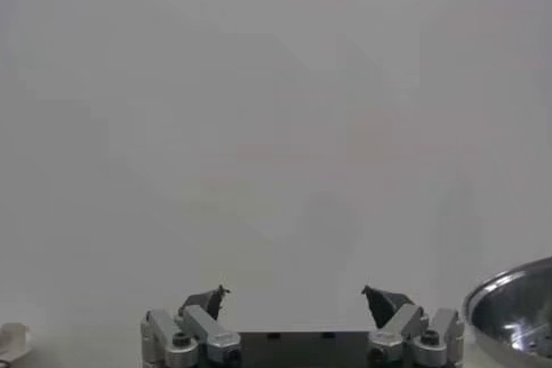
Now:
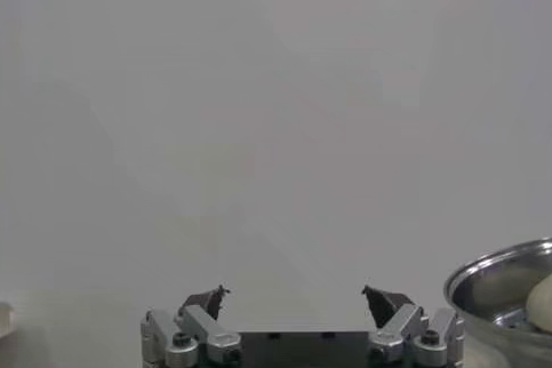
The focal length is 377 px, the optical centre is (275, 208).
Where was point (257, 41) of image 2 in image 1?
[266, 59]
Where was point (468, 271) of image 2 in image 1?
[486, 288]
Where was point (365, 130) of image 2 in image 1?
[375, 145]
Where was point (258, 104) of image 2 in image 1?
[268, 121]
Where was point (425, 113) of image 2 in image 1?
[436, 126]
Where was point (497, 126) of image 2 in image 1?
[509, 137]
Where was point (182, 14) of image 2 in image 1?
[191, 34]
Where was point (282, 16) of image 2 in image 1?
[291, 34]
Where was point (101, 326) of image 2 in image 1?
[115, 345]
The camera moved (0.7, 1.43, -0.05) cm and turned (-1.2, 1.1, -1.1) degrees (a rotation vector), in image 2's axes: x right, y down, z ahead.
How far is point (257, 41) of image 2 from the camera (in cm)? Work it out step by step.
Same point in image 1: (266, 59)
Lens distortion: small
Corrected for the turn = (266, 59) rotated by (1.2, -1.1, 1.1) degrees = (262, 49)
Shift in y = 49 - 41 = 8 px, too small to triangulate
Estimated depth ≈ 59.0 cm
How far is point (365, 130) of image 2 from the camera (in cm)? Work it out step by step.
Same point in image 1: (375, 145)
Lens distortion: small
Corrected for the turn = (375, 145) rotated by (1.2, -1.1, 1.1) degrees = (369, 139)
Shift in y = 139 - 130 = 9 px, too small to triangulate
Estimated depth ≈ 60.1 cm
